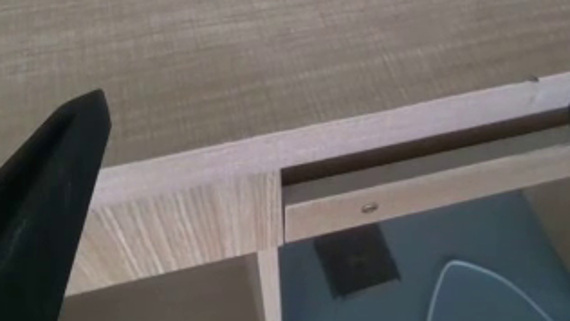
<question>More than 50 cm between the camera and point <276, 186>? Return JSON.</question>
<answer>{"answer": false}</answer>
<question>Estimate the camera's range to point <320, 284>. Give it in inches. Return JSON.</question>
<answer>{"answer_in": 38.7}</answer>
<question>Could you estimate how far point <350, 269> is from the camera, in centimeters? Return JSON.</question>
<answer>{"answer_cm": 99.2}</answer>
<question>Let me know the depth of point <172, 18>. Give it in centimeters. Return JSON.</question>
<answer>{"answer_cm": 29.9}</answer>
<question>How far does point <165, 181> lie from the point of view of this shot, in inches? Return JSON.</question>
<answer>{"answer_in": 10.3}</answer>
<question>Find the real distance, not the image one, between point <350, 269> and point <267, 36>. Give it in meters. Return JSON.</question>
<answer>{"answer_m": 0.749}</answer>
